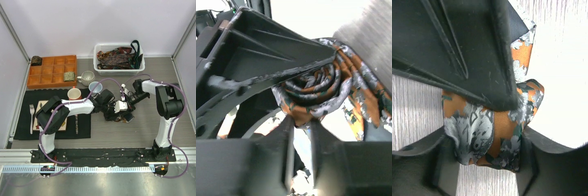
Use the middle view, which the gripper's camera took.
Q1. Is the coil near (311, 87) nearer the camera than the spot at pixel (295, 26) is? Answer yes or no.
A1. yes

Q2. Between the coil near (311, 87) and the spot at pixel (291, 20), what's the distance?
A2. Around 115 mm.

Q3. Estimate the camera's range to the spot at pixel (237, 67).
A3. Somewhere near 118 mm.

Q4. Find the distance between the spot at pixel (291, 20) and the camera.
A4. Around 199 mm.

